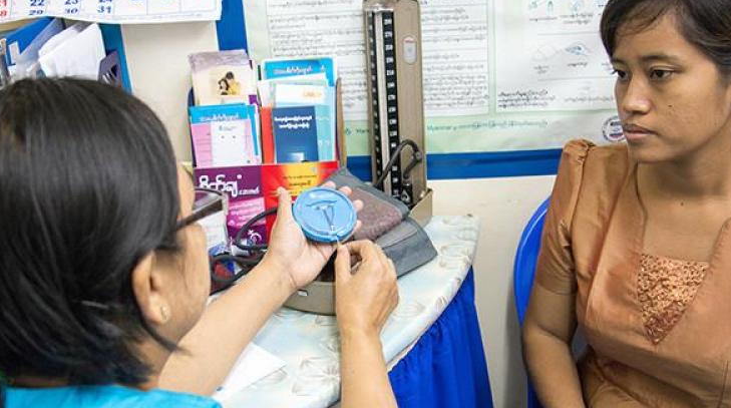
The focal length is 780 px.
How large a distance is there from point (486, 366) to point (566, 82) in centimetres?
61

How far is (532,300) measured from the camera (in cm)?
138

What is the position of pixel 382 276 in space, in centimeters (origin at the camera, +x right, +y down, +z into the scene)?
(3, 11, 120)

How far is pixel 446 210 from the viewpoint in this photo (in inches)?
67.7

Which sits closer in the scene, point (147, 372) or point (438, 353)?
point (147, 372)

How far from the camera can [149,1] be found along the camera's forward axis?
1573 mm

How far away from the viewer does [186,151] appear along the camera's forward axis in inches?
68.2

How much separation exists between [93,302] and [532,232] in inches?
39.4

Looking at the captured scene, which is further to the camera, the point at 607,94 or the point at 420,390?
the point at 607,94

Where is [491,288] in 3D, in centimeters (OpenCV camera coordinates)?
(29, 19, 176)

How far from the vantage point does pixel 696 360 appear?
3.79 ft

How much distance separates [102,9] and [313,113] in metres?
0.49

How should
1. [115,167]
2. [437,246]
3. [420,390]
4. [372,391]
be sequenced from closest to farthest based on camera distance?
[115,167], [372,391], [420,390], [437,246]

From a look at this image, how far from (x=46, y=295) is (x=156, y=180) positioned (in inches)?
5.3

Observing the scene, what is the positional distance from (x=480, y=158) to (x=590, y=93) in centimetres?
26

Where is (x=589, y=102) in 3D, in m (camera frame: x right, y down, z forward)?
(0.45, -0.21, 1.58)

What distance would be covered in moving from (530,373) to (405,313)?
305mm

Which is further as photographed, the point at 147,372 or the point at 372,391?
the point at 372,391

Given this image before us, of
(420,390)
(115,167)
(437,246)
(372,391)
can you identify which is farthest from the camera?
(437,246)

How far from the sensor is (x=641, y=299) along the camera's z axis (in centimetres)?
120

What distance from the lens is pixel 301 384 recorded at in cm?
109

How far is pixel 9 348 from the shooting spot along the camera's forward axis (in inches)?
27.4

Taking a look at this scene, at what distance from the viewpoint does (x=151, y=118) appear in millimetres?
736
